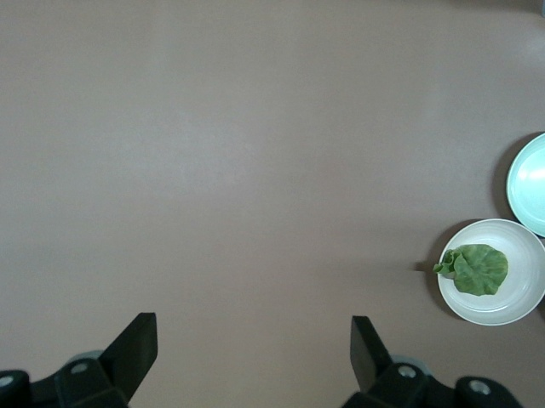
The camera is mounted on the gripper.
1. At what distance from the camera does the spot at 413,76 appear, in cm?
60.2
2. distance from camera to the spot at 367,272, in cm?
62.9
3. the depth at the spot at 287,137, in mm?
621
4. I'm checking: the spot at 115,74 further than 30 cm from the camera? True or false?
true
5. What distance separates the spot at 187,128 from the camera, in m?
0.630
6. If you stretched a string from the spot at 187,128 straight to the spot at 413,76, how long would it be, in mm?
431
